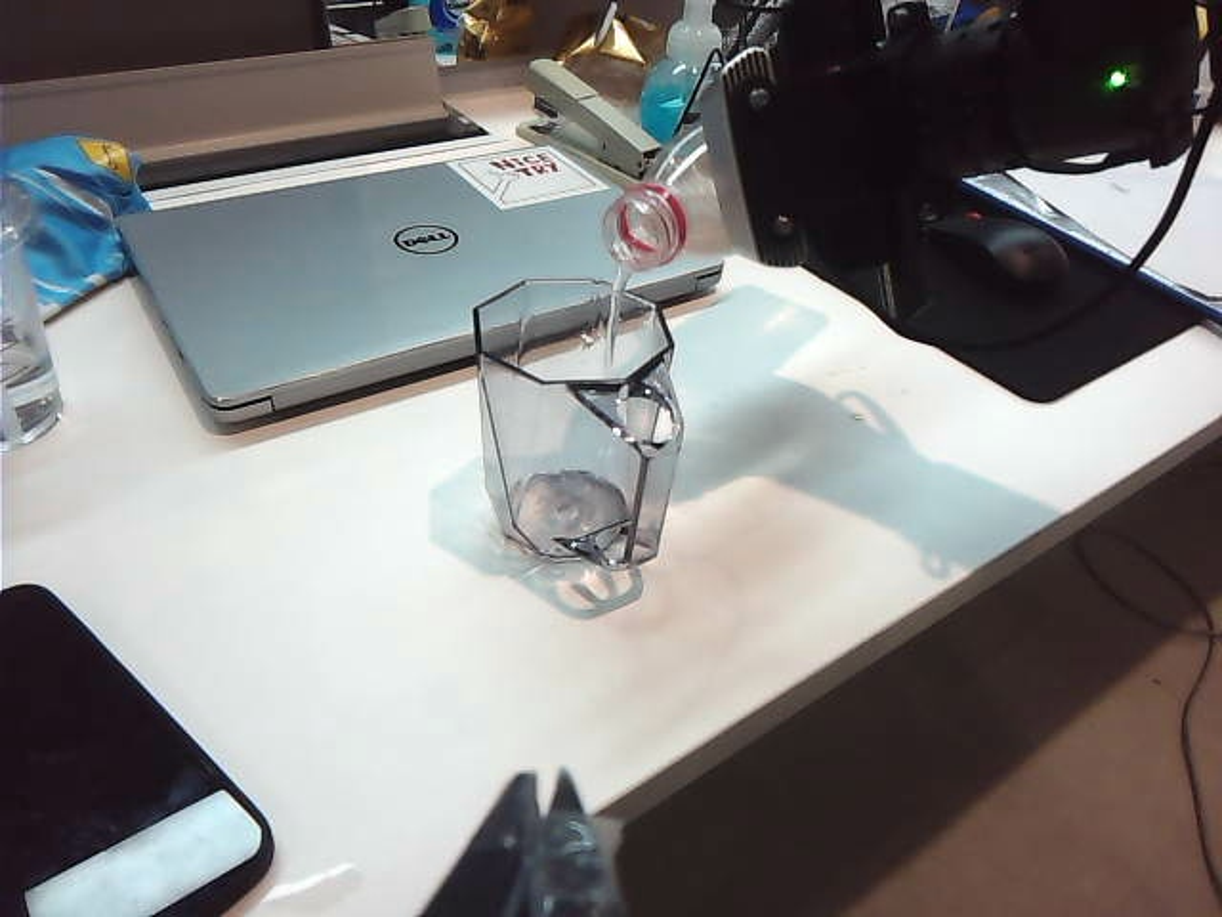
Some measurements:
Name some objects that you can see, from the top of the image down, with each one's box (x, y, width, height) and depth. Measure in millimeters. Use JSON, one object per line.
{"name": "gold foil wrapper", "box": [556, 15, 110, 92], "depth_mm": 749}
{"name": "gray stapler", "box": [517, 59, 144, 122], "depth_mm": 715}
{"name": "blue plastic packet", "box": [0, 136, 149, 181], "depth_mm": 542}
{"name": "silver Dell laptop", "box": [120, 147, 602, 277], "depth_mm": 488}
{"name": "clear glass cup", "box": [0, 180, 61, 271], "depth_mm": 408}
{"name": "black mouse pad", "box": [907, 187, 292, 216], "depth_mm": 583}
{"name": "black computer mouse", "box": [928, 212, 141, 80], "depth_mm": 595}
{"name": "clear glass cup", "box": [474, 279, 210, 290], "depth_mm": 320}
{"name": "black smartphone", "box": [0, 585, 273, 332], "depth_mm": 276}

